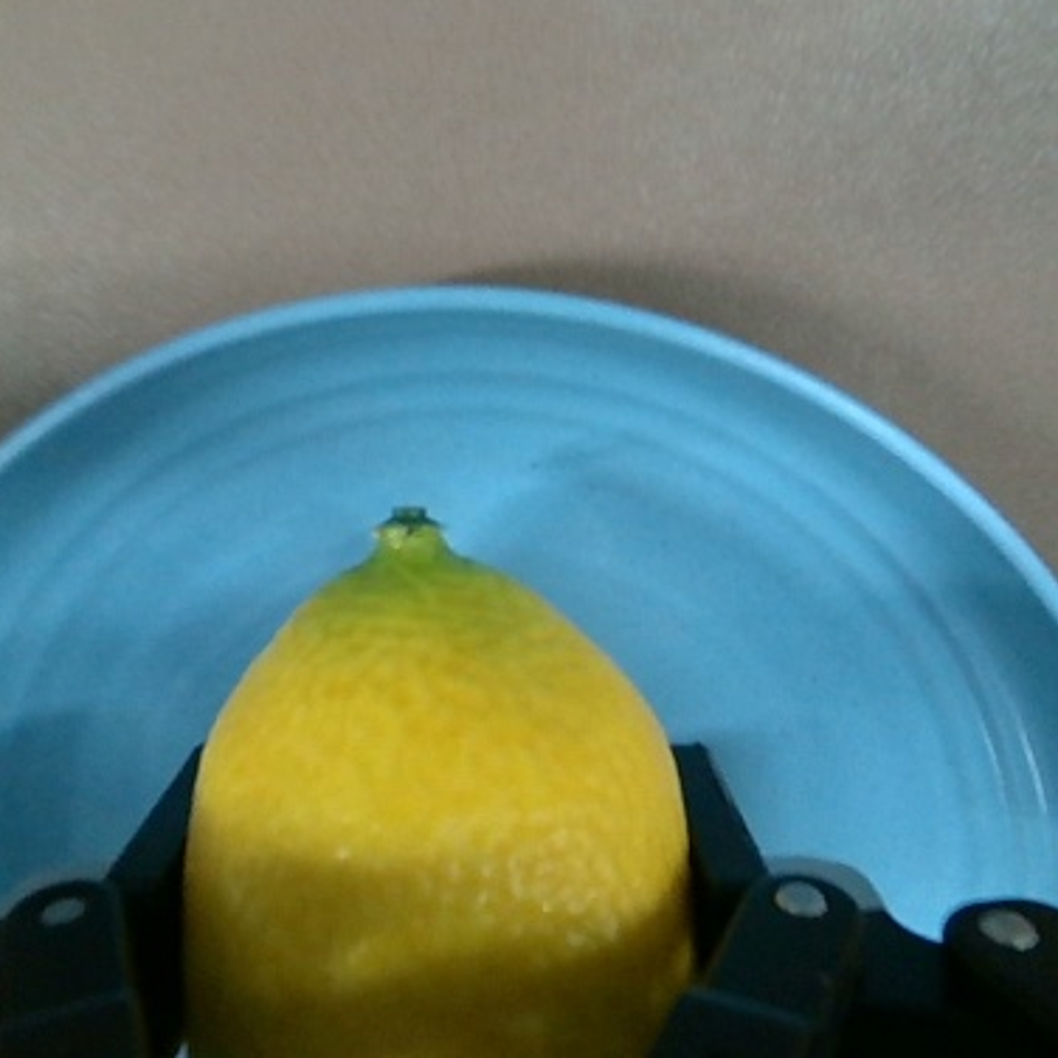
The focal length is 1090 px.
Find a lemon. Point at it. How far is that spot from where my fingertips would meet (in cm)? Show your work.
Where the fingertips would meet: pixel (455, 783), depth ~ 16.4 cm
Lemon: pixel (437, 868), depth ~ 10.5 cm
Ahead = object depth - fingertip depth = 10.5 - 16.4 = -5.9 cm
Right of the fingertips ~ 0.2 cm
Down from the fingertips ~ -1.3 cm
Straight-line distance = sqrt(ahead**2 + right**2 + down**2) = sqrt((-5.9)**2 + 0.2**2 + (-1.3)**2) = 6.0 cm
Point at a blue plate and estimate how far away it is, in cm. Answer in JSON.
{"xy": [823, 614], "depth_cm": 16.1}
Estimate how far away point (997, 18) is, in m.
0.16
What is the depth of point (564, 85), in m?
0.16
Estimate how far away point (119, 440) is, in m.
0.16
